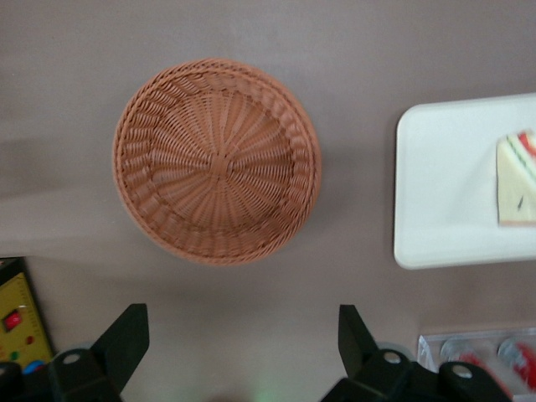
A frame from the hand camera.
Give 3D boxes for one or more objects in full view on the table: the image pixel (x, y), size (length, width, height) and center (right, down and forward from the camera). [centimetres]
brown wicker basket: [215, 161]; [28.2, 27.9, 6.0]; [-7.2, -4.9, 48.1] cm

